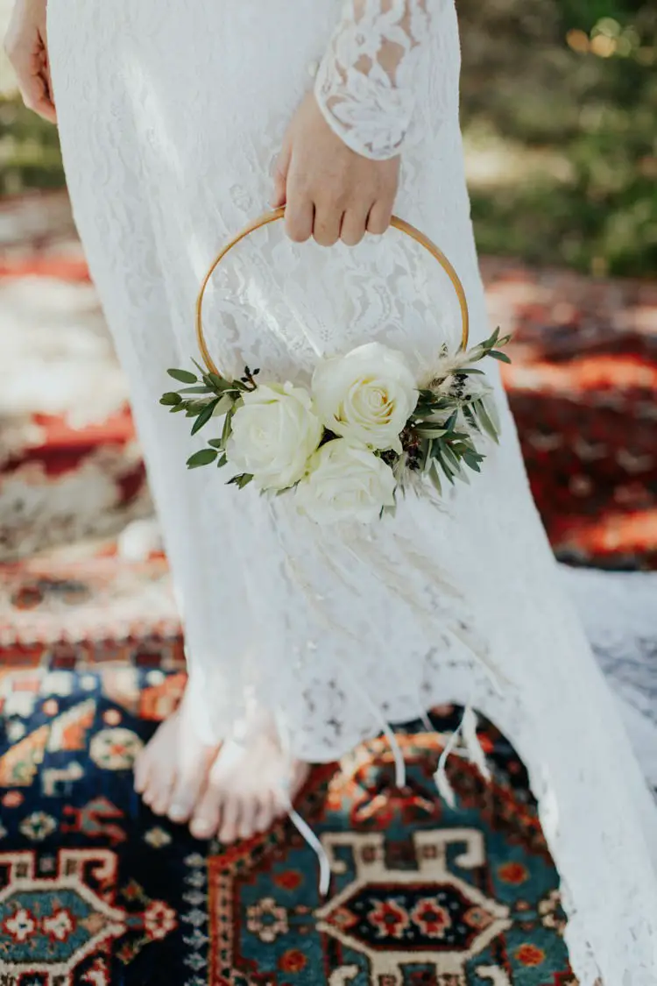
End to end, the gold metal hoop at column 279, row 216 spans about 0.20 meters.
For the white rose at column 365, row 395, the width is 0.08 meters.
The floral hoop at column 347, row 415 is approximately 0.26 meters in width.
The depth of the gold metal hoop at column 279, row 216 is 1.34 meters.
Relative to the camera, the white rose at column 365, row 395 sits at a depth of 1.32 meters.
